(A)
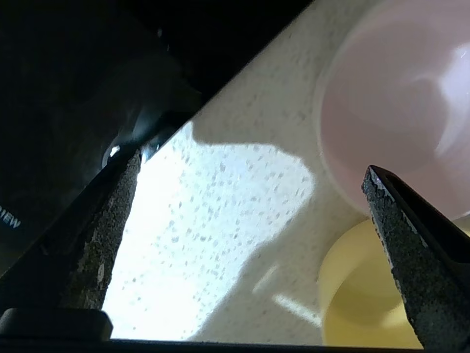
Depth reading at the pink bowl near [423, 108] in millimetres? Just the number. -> 202
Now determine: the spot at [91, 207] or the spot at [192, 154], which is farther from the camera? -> spot at [192, 154]
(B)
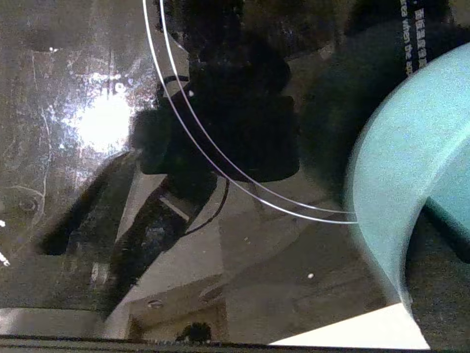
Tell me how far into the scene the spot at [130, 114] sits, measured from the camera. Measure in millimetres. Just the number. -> 123
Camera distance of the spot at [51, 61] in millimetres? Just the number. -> 112
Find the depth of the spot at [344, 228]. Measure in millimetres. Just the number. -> 161
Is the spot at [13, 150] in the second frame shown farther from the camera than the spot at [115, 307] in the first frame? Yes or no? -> No.
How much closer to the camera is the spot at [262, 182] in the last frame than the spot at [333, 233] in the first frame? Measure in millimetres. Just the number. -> 80
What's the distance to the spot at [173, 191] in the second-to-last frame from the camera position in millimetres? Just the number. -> 205
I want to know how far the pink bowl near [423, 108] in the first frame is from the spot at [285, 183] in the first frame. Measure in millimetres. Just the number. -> 96
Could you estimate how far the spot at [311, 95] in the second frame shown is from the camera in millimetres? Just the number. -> 129
